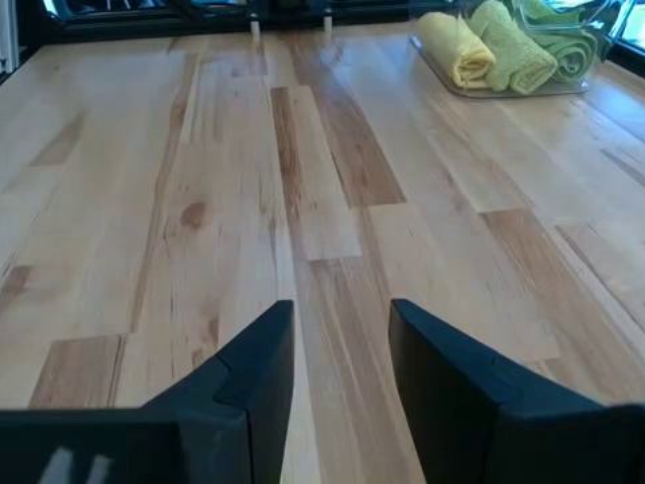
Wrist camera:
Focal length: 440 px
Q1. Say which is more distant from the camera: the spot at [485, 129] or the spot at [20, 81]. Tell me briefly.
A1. It would be the spot at [20, 81].

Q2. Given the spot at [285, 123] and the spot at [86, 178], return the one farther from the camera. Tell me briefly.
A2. I'd go with the spot at [285, 123].

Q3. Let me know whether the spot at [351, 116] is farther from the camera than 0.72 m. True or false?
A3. false

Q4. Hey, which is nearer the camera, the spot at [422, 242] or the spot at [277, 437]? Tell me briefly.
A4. The spot at [277, 437] is in front.

